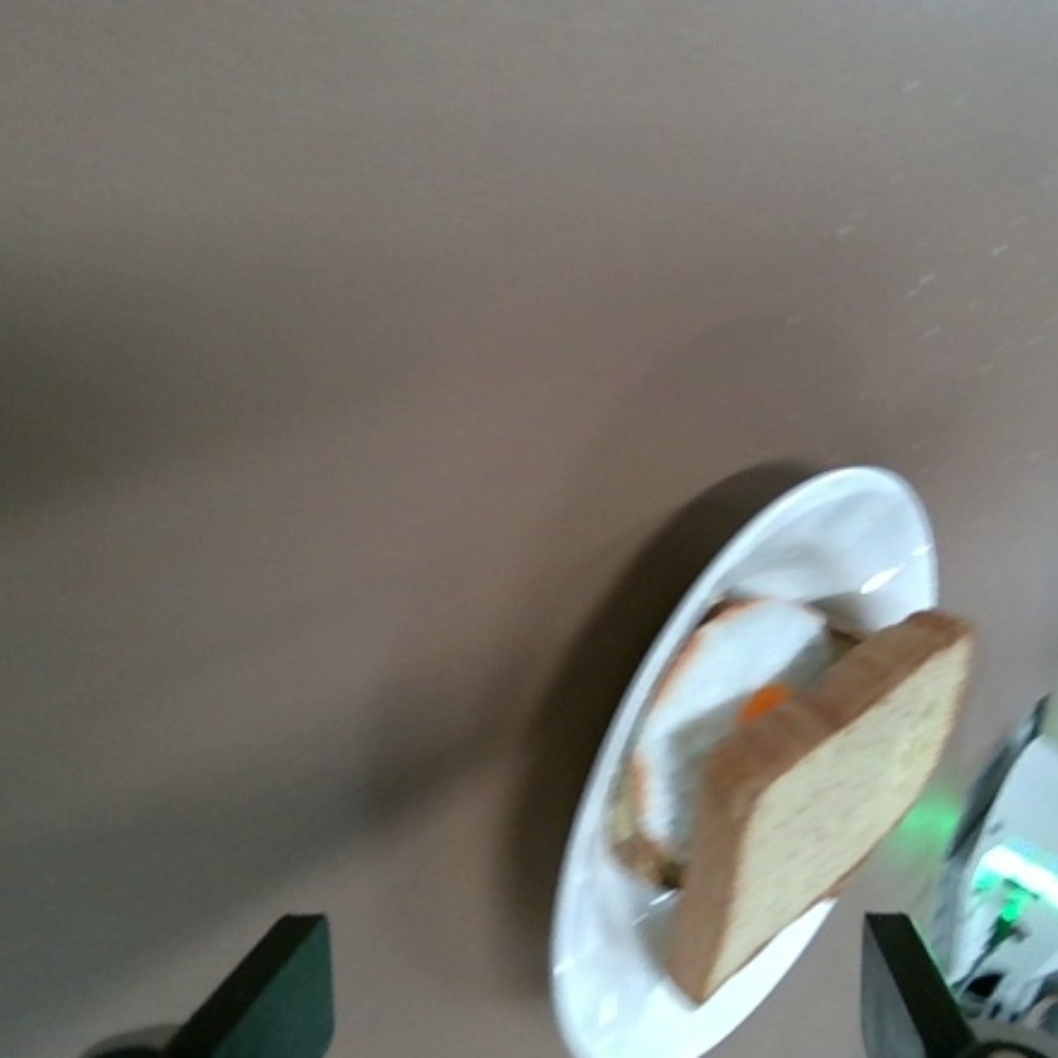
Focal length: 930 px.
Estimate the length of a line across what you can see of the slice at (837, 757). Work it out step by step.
Actual size ≈ 14.2 cm
Edge pixels: (673, 922), (968, 628)
Size in pixels = √((968 - 673)² + (922 - 628)²) = 416 px
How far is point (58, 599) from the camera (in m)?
0.155
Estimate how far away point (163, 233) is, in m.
0.151
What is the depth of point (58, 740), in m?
0.162
